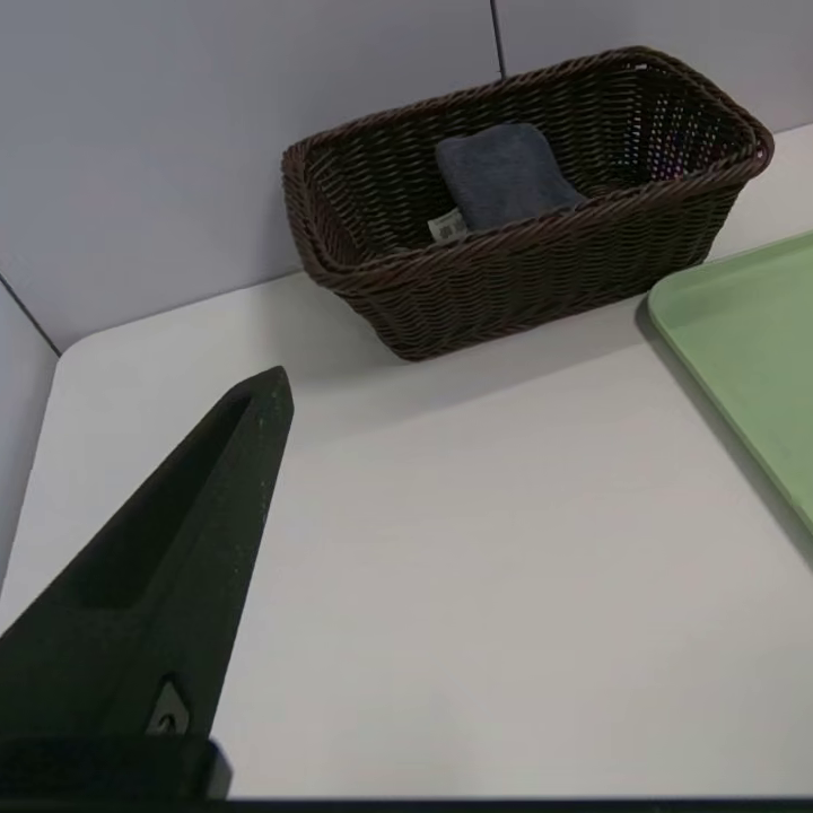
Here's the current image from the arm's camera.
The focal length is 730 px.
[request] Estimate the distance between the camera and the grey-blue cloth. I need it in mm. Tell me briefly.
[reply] Its depth is about 515 millimeters.
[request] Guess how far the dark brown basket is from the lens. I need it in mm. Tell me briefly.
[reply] It's about 555 millimeters away.
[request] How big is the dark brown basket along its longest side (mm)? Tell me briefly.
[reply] 293 millimeters.
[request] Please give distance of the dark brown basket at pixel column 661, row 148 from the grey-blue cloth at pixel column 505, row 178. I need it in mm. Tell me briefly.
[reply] About 131 millimeters, straight-line.
